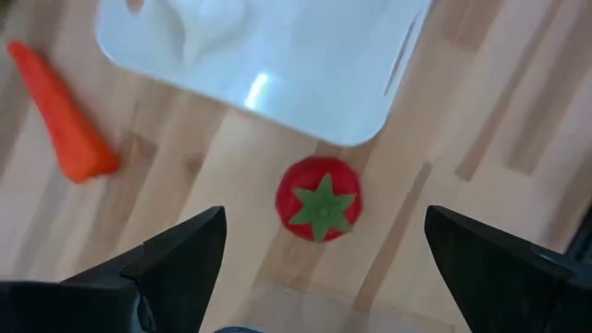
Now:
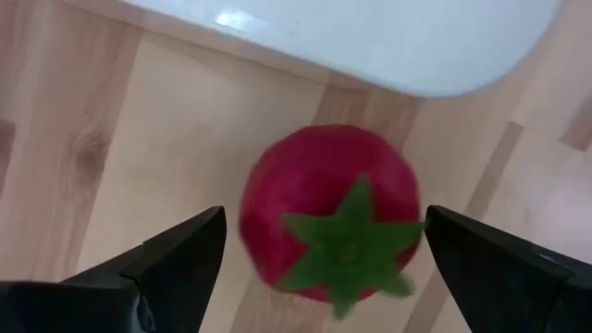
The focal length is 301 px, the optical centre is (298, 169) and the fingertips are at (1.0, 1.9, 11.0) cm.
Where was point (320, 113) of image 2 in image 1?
[317, 151]
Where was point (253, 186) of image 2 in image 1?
[283, 183]
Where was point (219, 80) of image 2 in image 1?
[263, 133]
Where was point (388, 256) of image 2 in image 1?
[340, 212]
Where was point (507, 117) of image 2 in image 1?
[423, 159]
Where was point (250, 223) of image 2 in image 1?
[280, 200]
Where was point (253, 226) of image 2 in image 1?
[282, 201]
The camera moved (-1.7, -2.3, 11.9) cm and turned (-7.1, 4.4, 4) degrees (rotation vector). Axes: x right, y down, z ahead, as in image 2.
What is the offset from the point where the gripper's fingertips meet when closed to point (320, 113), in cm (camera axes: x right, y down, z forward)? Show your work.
In image 1: (317, 151)
Lens distortion: small
With the camera's turn undone = (317, 151) rotated by (7.1, -4.4, -4) degrees = (291, 113)
Disparity in x = 291 - 320 = -29 px
Pixels from centre = 291 - 298 = -7 px
Depth = (focal length × move right - pixels from centre × move ahead) / disparity = (301 × (-1.7) - (-7) × 11.9) / (-29) = (-511.7 - (-83.3)) / (-29) = -428.4 / (-29) = 14.8 cm
Right of the camera = (x - centre x) × depth / focal length = (320 - 298) × 14.8 / 301 = 1.1 cm
Down from the camera = (y - centre y) × depth / focal length = (113 - 169) × 14.8 / 301 = -2.8 cm
Offset = (right, down, depth) - fingertips = (1.1, -2.8, 14.8) - (1.0, 1.9, 11.0) = (0.1, -4.7, 3.8) cm
If I closed now, would that point be between the fingertips? no
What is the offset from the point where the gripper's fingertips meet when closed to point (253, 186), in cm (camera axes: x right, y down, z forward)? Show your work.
In image 1: (283, 183)
Lens distortion: small
With the camera's turn undone = (283, 183) rotated by (7.1, -4.4, -4) degrees = (259, 147)
Disparity in y = 147 - 186 = -39 px
Pixels from centre = 147 - 169 = -22 px
Depth = (focal length × move down - pixels from centre × move ahead) / disparity = (301 × (-2.3) - (-22) × 11.9) / (-39) = (-692.3 - (-261.8)) / (-39) = -430.5 / (-39) = 11.0 cm
Right of the camera = (x - centre x) × depth / focal length = (253 - 298) × 11.0 / 301 = -1.6 cm
Down from the camera = (y - centre y) × depth / focal length = (186 - 169) × 11.0 / 301 = 0.6 cm
Offset = (right, down, depth) - fingertips = (-1.6, 0.6, 11.0) - (1.0, 1.9, 11.0) = (-2.6, -1.3, 0.0) cm
If I closed now, would that point be between the fingertips? maybe
